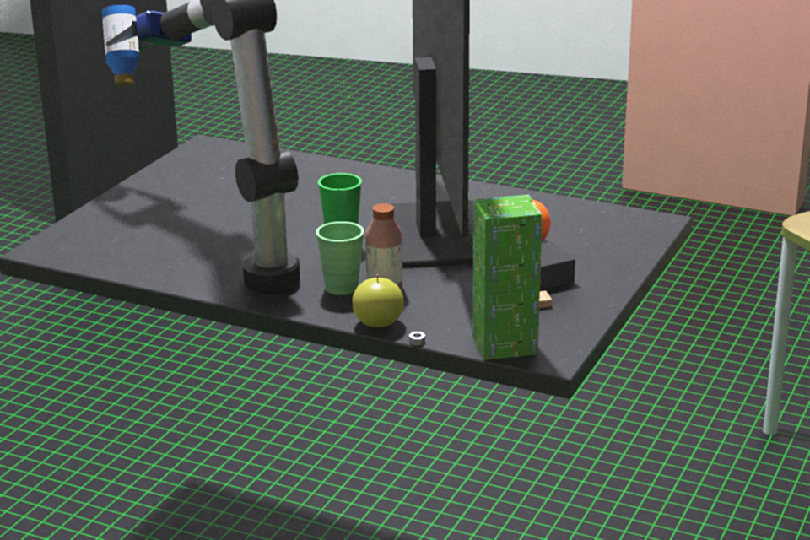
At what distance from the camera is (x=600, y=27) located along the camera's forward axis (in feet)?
16.652

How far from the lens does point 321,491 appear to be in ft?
9.854

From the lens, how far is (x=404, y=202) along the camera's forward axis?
2.572 m

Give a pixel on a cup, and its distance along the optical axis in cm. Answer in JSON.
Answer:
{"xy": [340, 197], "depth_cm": 236.5}

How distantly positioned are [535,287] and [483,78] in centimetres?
316.2

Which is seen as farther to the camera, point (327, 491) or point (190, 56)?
point (190, 56)

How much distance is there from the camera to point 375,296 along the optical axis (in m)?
2.145

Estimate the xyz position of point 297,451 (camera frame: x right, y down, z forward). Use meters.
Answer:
(-0.213, 0.360, 3.131)

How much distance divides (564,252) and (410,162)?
7.307 feet

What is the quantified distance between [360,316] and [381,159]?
7.856 feet

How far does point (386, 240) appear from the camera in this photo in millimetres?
2231

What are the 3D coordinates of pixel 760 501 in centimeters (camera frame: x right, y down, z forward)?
(66.6, 43.4, 295.8)

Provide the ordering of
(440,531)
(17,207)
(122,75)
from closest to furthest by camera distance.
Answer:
(122,75)
(440,531)
(17,207)

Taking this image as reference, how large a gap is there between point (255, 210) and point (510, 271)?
411mm

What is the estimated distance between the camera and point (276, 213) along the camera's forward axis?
88.31 inches

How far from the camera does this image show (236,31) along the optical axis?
214.3cm

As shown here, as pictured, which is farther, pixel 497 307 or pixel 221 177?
pixel 221 177

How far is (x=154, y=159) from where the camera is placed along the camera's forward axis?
4.391 meters
